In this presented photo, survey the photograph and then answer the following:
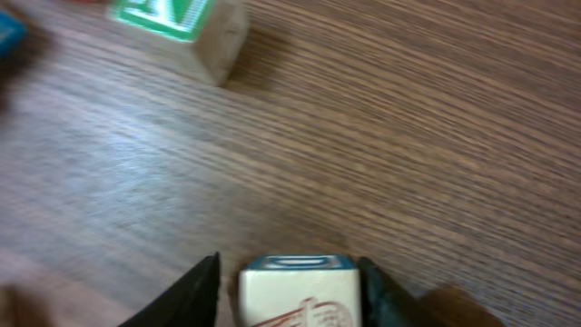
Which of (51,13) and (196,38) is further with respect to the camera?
(51,13)

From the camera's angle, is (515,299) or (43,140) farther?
(43,140)

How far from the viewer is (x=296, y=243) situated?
0.106 meters

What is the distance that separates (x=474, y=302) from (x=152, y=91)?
142 mm

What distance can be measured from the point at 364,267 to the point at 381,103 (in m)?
0.062

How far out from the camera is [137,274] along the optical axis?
0.107m

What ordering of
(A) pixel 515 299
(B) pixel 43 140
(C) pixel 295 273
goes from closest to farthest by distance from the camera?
(C) pixel 295 273 < (A) pixel 515 299 < (B) pixel 43 140

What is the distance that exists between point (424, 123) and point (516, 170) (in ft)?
0.118

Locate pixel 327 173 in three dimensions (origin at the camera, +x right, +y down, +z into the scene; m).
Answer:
(0.015, 0.004, 0.110)

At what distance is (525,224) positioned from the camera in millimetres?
102

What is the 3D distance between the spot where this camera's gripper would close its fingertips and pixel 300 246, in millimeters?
13

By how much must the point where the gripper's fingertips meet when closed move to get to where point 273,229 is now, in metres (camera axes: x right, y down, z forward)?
(-0.005, -0.011, 0.012)

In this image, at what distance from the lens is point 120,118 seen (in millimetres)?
118

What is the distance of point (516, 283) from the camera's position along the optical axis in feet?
0.325

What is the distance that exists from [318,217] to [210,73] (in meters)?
0.066

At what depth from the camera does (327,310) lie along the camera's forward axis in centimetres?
7.3

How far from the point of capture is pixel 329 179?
10.9cm

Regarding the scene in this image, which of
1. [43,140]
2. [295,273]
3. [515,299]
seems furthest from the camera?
[43,140]

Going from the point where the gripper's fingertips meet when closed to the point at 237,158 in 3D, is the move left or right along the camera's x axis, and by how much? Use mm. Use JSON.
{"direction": "left", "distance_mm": 19}

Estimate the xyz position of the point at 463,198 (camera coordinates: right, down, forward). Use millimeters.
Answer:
(63, 13, 105)

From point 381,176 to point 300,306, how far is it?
0.056 m

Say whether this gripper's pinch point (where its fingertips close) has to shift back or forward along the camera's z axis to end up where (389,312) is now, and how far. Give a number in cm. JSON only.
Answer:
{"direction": "back", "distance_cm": 3.0}

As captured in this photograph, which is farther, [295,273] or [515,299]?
[515,299]

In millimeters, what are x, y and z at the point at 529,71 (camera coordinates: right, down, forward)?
(93, -35, 112)

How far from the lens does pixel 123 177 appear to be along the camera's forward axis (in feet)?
0.374

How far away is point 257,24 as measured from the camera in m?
0.122

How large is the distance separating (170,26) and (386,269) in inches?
4.23
